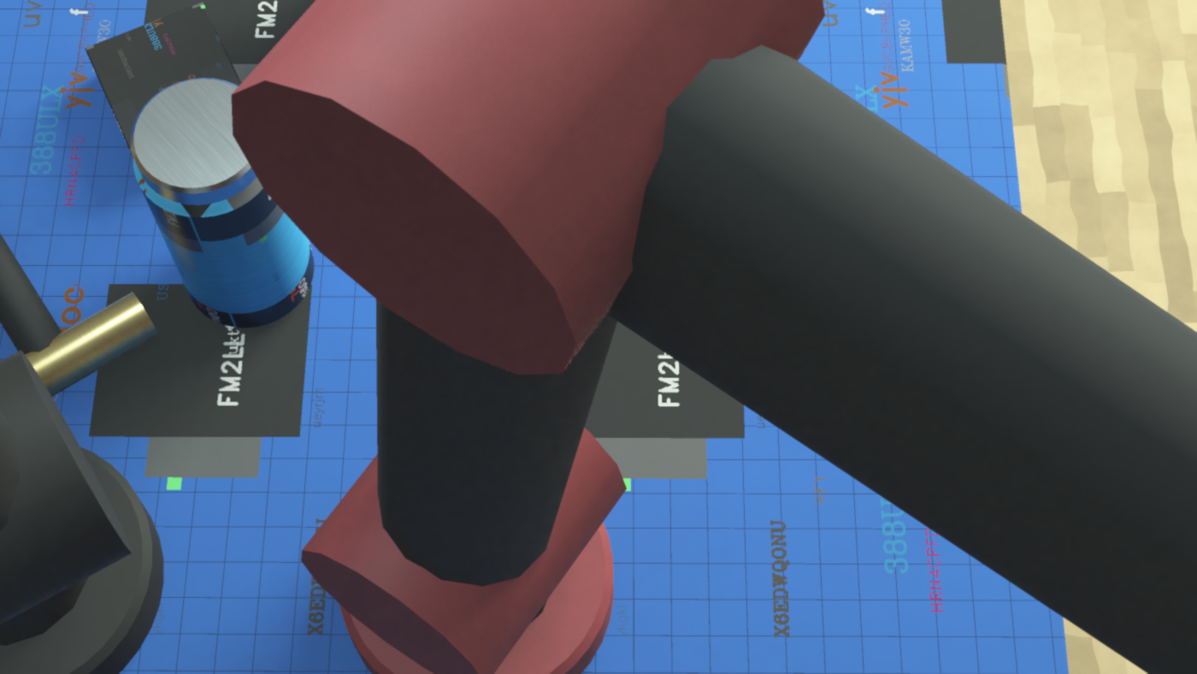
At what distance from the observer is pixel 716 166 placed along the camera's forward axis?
449 mm

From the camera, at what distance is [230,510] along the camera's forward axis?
995mm

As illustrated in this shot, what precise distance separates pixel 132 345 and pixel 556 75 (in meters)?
0.64

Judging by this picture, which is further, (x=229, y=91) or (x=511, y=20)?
(x=229, y=91)

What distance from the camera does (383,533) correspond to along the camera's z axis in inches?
32.66

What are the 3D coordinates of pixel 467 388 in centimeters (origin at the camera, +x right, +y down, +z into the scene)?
(-4.1, 1.6, 59.3)

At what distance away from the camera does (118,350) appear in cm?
101.8

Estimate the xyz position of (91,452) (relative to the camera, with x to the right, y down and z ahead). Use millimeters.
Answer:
(-260, 59, 976)

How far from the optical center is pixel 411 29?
43.0cm

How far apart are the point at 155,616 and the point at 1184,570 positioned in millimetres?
630

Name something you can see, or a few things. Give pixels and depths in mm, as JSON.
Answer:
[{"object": "jar", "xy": [217, 209], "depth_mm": 923}]

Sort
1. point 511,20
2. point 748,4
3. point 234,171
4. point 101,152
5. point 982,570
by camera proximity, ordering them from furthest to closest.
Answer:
point 101,152 → point 982,570 → point 234,171 → point 748,4 → point 511,20

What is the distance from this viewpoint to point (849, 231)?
451 mm

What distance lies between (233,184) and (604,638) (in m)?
0.29

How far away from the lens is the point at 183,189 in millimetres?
908

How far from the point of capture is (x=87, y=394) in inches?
40.35

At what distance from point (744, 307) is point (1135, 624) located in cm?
12.8

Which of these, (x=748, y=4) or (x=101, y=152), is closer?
(x=748, y=4)
